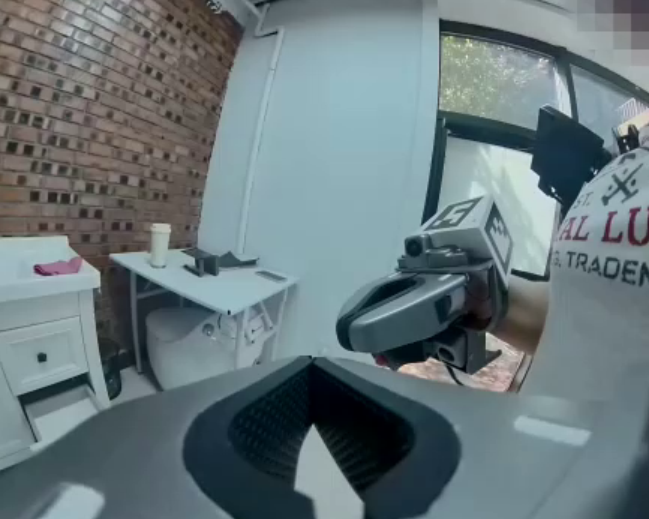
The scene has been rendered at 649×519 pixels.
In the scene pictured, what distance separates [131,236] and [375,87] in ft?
5.653

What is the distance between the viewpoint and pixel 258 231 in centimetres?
140.5

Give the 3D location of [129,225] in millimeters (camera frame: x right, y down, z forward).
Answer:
(-1121, -181, 1033)

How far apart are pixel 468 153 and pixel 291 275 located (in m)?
1.455

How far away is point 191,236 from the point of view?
1511 mm

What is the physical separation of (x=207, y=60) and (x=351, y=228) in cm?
164.3

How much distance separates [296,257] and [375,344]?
1.220 metres

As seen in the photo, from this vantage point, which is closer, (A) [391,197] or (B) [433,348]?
(B) [433,348]

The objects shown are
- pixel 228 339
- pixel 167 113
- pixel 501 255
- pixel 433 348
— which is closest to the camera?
pixel 501 255

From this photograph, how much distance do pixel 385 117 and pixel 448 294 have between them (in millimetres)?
1338

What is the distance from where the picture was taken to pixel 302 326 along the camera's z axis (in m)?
1.356

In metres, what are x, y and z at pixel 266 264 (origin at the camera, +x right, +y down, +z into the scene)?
(-0.369, 0.035, 1.400)

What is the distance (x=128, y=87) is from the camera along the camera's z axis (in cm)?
77.0

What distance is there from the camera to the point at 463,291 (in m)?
0.168

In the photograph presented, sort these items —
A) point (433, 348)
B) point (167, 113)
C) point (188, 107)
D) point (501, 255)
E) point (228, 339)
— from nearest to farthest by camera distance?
point (501, 255) < point (433, 348) < point (228, 339) < point (167, 113) < point (188, 107)

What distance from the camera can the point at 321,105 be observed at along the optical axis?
125.1 cm

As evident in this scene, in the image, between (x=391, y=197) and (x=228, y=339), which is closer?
(x=228, y=339)

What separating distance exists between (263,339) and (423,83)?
171.0 centimetres

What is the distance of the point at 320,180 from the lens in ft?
4.204

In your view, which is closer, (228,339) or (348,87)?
(228,339)

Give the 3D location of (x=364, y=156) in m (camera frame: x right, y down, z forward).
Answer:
(0.236, -0.583, 1.206)

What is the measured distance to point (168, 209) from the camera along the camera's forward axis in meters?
1.274

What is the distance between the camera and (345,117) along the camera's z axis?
1.218m
